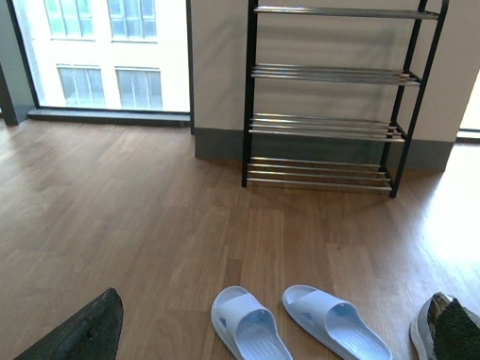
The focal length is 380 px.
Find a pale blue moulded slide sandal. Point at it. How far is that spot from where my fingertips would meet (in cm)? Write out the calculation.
Where the fingertips would meet: pixel (270, 302), depth ≈ 10.2 cm
Pale blue moulded slide sandal: pixel (243, 323), depth ≈ 70.4 cm
Forward = object depth − fingertip depth = 70.4 − 10.2 = 60.2 cm
Right of the fingertips ≈ 0.1 cm
Down from the fingertips ≈ 16.7 cm
Total distance = √(forward² + right² + down²) = √(60.2² + 0.1² + 16.7²) = 62.5 cm
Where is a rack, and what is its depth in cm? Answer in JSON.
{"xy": [260, 170], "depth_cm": 133.8}
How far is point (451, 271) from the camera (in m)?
0.89
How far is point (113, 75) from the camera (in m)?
1.85
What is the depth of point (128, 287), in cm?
82.4
